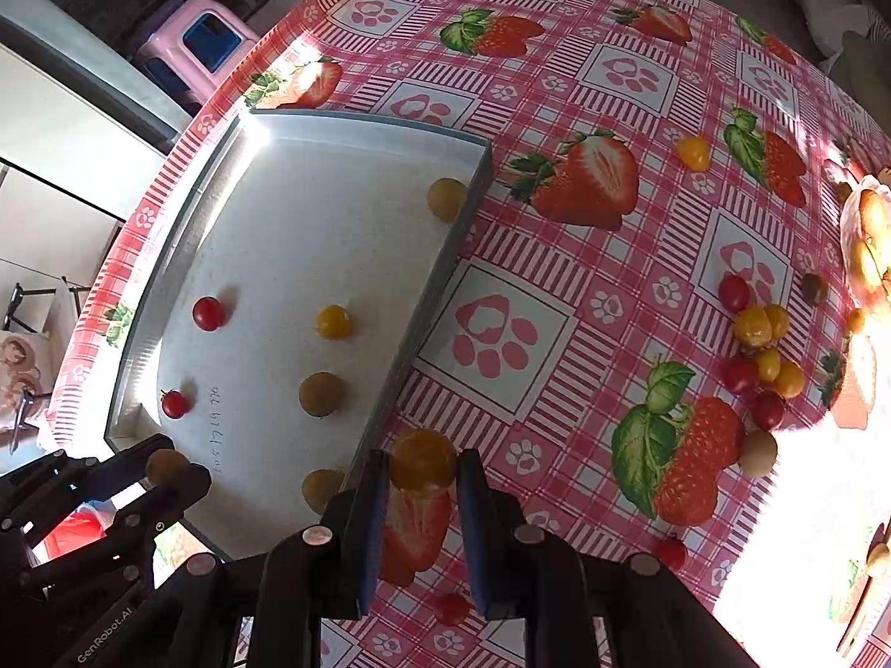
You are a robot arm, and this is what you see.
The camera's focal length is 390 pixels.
[request] What's the grasp width for the orange cherry tomato? Give it in centimeters.
[reply] 2.1
[request] Estimate how far from the lens the orange cherry tomato is. Give it in centimeters.
[reply] 11.4
[request] How far are the strawberry-print tablecloth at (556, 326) and the orange cherry tomato at (422, 459) from each other? Give it in centimeters.
[reply] 12.5
[request] What is the depth value of the strawberry-print tablecloth? Give it in centimeters.
[reply] 20.2
